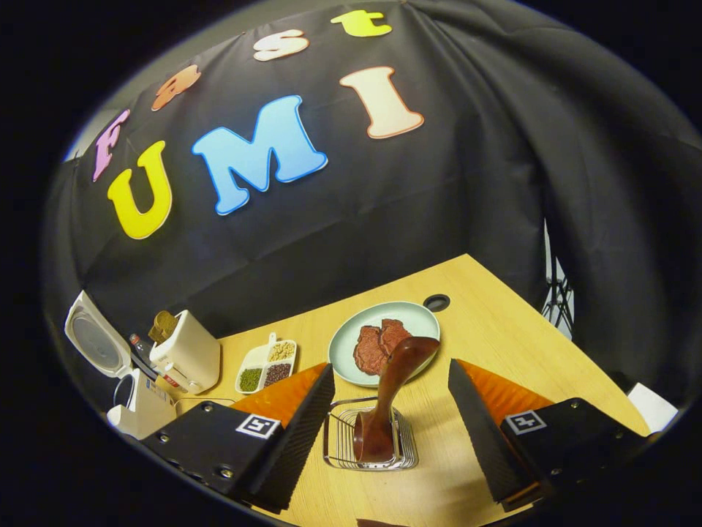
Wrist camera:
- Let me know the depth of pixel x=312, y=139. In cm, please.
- Approximately 55.3 centimeters.
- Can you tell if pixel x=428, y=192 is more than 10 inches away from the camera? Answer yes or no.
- Yes.
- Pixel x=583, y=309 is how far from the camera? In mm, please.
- I'd estimate 391 millimeters.
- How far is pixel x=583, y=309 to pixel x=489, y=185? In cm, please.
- Somewhere around 49.4 centimeters.
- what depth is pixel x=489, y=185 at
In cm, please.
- That's 53.6 centimeters.
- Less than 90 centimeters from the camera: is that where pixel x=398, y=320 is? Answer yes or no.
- Yes.
